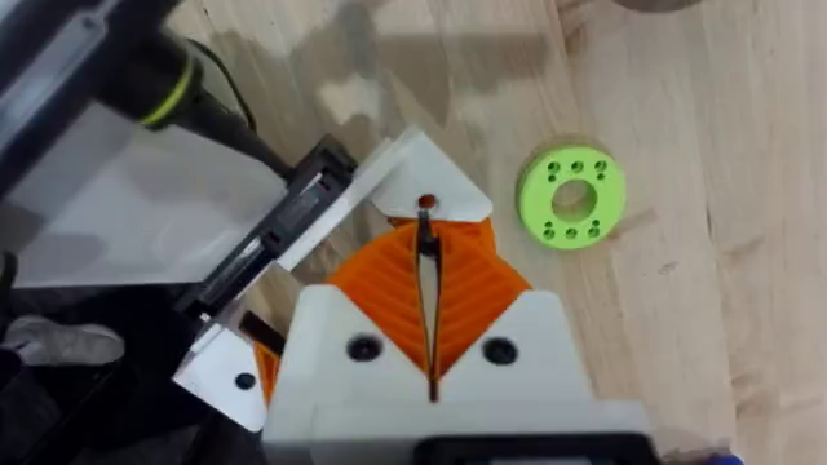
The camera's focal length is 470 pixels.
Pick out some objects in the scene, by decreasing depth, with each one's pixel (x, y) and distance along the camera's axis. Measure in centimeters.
gray shoe: [36, 340], 127.1 cm
green round disc: [587, 221], 38.8 cm

